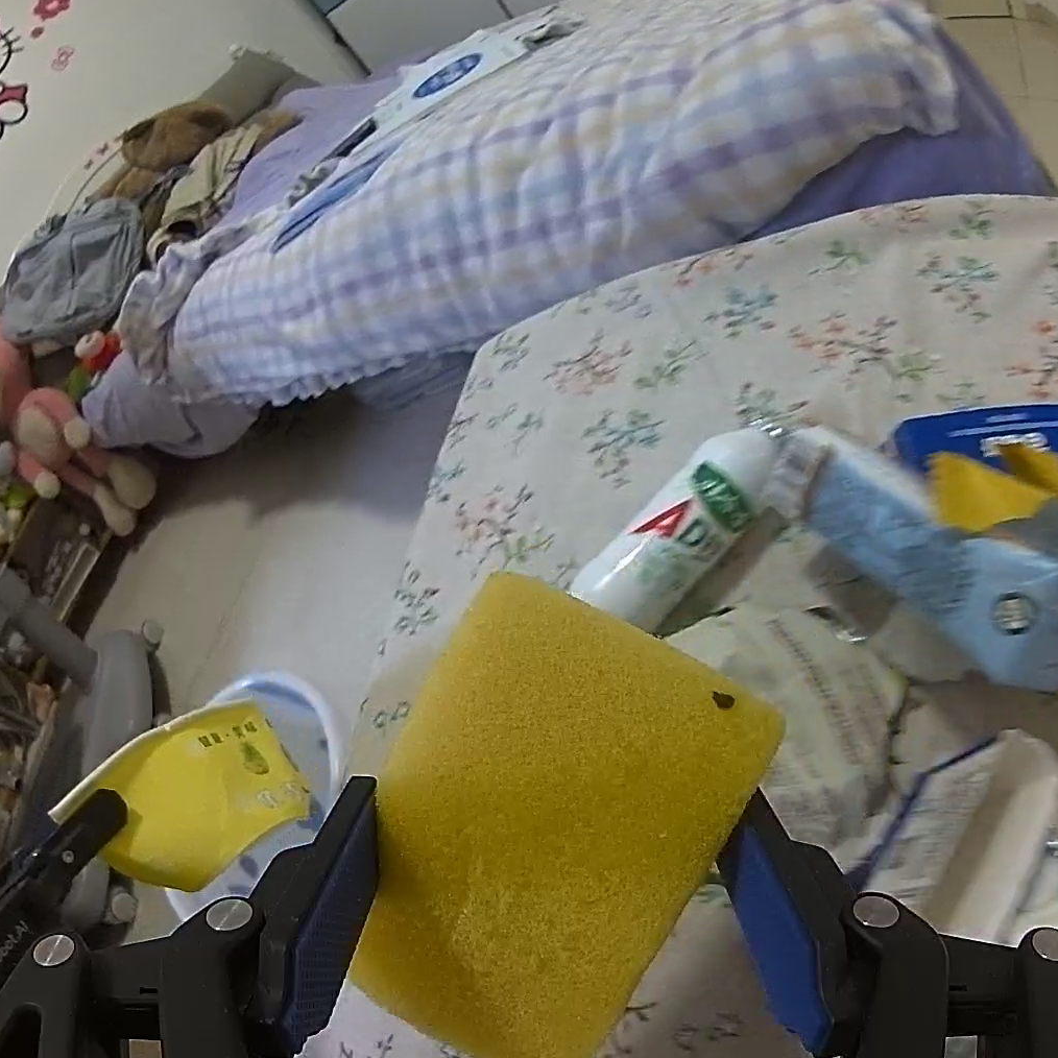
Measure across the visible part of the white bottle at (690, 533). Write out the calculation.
Physical size ≈ 3.6 cm
Endpoints: (652, 498), (719, 559)
Size in the image = sqrt((719 - 652)^2 + (559 - 498)^2) = 91 px
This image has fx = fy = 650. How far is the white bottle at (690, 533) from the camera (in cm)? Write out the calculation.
Depth = focal length * physical size / size in the image = 650 * 3.6 / 91 = 25.7 cm
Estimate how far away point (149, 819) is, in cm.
22.6
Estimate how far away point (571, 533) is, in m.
0.312
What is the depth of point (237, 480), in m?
1.292
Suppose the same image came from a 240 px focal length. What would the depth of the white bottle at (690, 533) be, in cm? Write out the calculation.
Depth = focal length * physical size / size in the image = 240 * 3.6 / 91 = 9.5 cm
